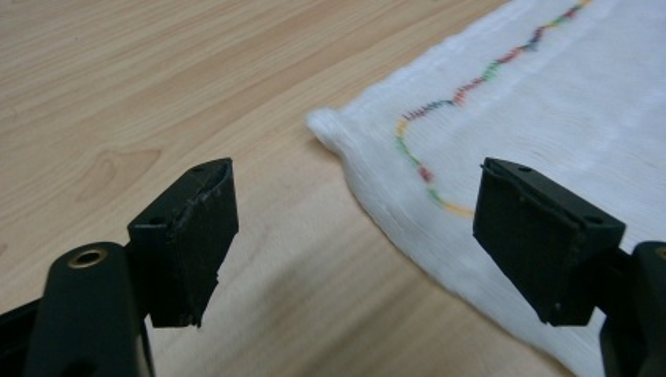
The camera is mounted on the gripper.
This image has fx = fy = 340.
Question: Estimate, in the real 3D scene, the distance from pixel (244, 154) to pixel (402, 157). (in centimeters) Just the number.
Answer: 7

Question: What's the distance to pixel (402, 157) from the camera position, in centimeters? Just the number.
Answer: 15

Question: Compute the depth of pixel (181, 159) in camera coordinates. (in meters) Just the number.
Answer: 0.15

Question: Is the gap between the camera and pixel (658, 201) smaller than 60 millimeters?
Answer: no

